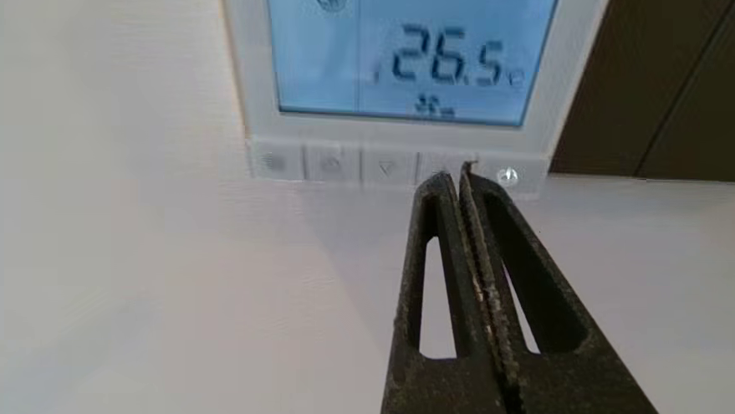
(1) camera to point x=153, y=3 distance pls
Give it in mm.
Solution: 148mm, roughly.
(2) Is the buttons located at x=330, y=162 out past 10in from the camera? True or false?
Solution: False
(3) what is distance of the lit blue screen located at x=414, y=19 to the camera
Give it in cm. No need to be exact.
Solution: It's 13cm away.
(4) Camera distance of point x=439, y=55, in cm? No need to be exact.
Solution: Approximately 13cm.
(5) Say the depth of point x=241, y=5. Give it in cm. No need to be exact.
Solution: Roughly 12cm.
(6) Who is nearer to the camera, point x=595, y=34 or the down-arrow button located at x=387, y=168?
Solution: That would be point x=595, y=34.
